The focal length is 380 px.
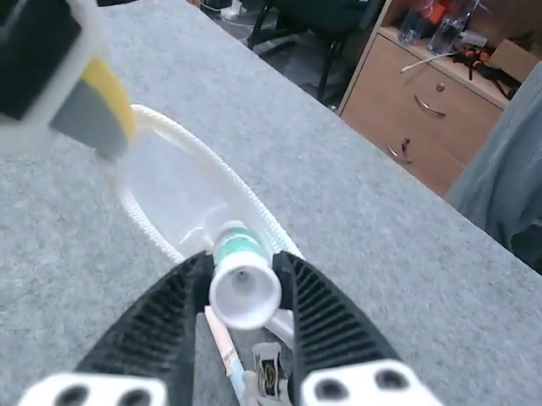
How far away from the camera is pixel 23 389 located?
27.1 centimetres

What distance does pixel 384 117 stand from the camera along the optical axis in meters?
1.348

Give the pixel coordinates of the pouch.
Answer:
(170,181)

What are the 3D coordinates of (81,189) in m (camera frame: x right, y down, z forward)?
(-0.185, -0.012, 0.386)

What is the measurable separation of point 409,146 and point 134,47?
1.033 m

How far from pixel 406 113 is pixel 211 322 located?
115.2 cm

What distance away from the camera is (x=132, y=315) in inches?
3.80

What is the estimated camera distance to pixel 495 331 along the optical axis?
0.392 m

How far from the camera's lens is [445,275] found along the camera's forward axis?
422 mm

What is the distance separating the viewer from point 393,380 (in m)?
0.078

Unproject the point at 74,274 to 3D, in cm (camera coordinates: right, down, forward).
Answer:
(-16.4, 6.3, 33.0)

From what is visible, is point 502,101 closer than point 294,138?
No

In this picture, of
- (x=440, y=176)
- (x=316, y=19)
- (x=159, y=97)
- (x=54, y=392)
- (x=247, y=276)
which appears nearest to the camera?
(x=54, y=392)

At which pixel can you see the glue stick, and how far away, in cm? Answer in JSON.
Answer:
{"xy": [244, 287], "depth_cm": 12.4}

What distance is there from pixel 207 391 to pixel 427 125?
1.171 m

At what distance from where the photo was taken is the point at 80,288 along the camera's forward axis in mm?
323

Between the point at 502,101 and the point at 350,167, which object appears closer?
the point at 350,167

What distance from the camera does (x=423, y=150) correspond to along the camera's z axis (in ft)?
4.249

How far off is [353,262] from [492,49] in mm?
1128
